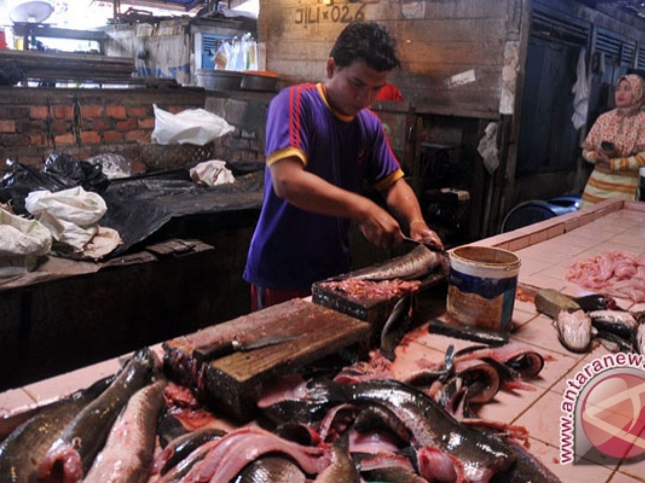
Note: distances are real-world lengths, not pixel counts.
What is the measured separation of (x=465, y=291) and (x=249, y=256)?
147 cm

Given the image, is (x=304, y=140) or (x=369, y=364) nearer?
(x=369, y=364)

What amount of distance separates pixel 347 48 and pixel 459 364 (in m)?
1.74

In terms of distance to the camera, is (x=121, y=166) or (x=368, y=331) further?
(x=121, y=166)

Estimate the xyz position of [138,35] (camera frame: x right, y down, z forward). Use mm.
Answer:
(-5422, -6095, 16370)

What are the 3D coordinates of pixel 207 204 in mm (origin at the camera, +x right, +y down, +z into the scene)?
(-1027, -333, 4951)

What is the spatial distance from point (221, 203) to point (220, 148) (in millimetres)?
2878

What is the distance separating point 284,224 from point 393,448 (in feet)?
5.80

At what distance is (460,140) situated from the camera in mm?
8124

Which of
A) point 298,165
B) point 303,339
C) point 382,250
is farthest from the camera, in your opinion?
point 382,250

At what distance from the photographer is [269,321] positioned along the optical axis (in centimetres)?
217

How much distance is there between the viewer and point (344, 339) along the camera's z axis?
2.11 m

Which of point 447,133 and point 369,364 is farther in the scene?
point 447,133

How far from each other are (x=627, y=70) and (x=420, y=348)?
37.4ft

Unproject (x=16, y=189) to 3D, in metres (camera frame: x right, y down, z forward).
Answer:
(-2.54, -0.44, 4.63)

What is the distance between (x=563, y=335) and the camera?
2.55m

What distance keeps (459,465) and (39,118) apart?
6.31 meters

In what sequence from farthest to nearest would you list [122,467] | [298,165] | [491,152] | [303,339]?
1. [491,152]
2. [298,165]
3. [303,339]
4. [122,467]

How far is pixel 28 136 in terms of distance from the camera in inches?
247

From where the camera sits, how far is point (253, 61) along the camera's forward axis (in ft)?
38.4

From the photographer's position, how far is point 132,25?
1661 cm

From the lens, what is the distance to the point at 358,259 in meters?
6.00

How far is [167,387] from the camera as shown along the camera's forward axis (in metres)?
1.93
